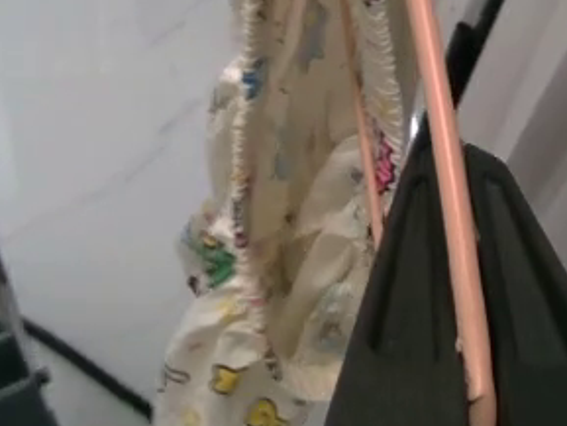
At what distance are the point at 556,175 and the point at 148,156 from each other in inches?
36.72

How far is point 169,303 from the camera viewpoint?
132.4cm

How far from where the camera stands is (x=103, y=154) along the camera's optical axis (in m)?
1.537

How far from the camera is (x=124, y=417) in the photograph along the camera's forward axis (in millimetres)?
1163

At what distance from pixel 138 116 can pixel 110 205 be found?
27.8 centimetres

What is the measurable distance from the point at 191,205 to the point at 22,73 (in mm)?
580

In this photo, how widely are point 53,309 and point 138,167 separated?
0.383 metres

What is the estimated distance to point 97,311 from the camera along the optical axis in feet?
4.221

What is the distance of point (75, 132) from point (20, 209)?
24.3 centimetres

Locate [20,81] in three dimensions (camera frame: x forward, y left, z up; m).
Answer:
(1.660, 0.629, 0.323)

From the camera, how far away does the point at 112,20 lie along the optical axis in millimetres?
1856

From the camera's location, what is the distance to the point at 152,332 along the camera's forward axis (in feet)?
4.189

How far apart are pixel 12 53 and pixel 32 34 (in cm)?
9.4

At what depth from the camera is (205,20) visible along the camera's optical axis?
1.906 meters

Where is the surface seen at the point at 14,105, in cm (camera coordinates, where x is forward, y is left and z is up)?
(160.8, 62.1, 25.6)

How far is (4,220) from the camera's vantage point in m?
1.397

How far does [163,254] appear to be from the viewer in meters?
1.392

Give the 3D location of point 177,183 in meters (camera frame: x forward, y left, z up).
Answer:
(1.505, 0.232, 0.068)
